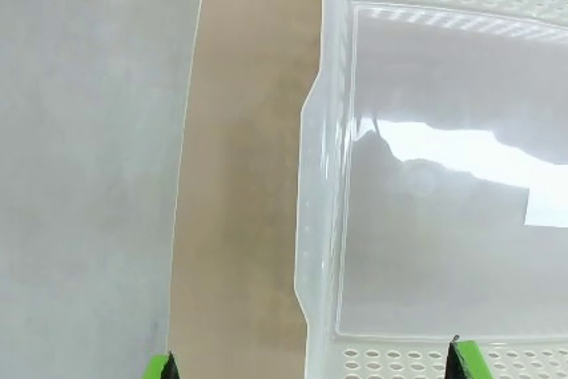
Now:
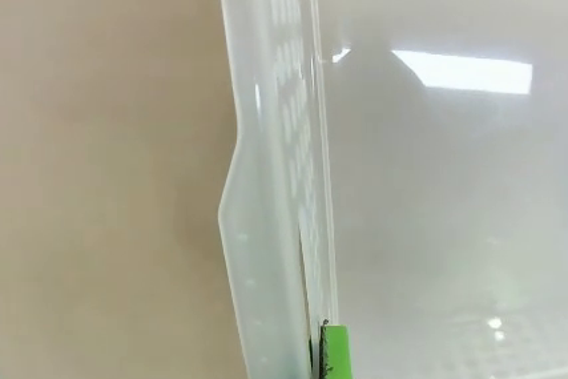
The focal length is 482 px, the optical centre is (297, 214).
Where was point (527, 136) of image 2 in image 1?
out of view
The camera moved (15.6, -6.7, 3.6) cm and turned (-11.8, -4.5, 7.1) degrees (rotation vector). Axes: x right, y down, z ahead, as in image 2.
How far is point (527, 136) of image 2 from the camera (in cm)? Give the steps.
Same point in image 1: out of view, so can't triangulate
Estimated depth ≈ 17.4 cm
